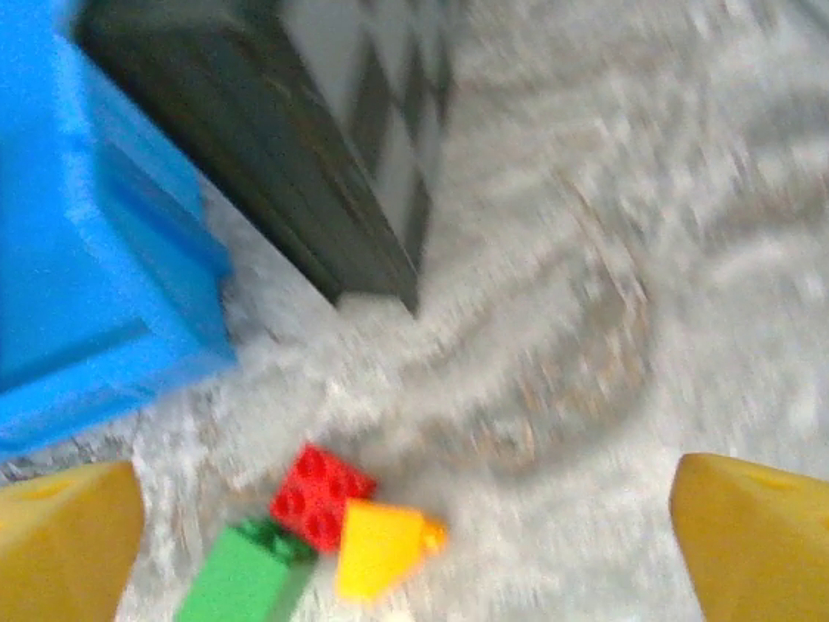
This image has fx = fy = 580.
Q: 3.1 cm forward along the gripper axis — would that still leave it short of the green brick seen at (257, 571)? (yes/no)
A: Yes
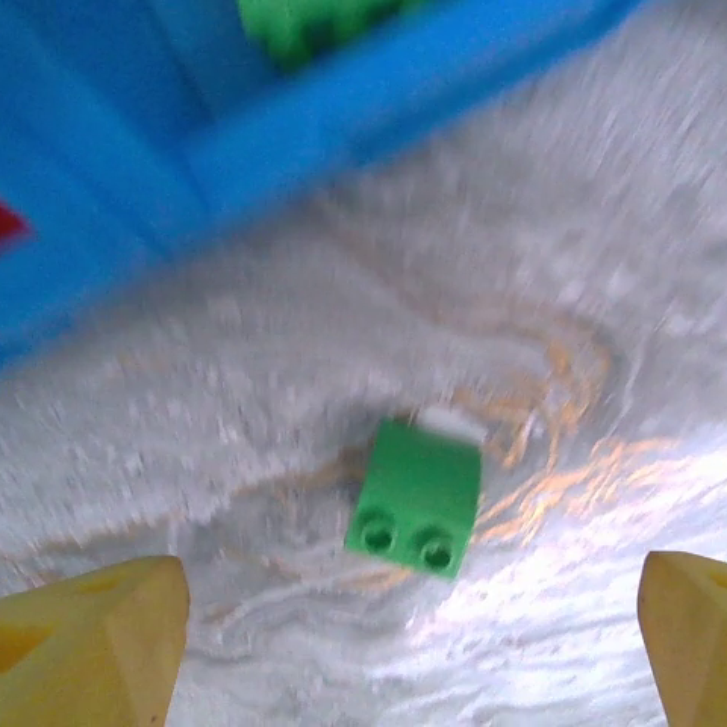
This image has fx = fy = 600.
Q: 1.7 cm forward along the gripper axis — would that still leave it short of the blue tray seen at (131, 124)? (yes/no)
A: Yes
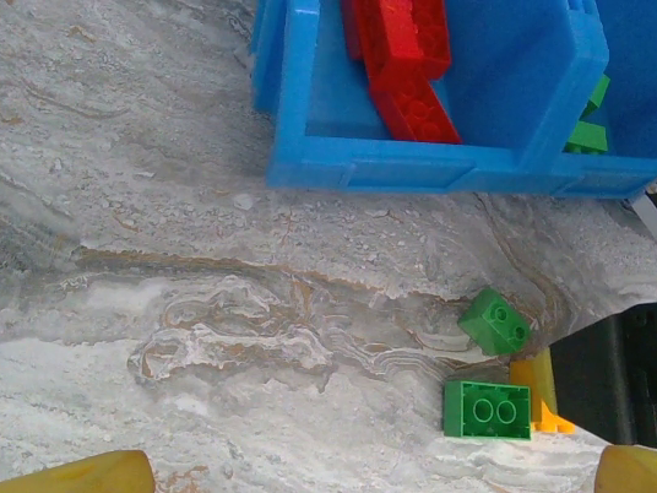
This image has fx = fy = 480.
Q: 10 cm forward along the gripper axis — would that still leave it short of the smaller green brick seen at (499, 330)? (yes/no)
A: Yes
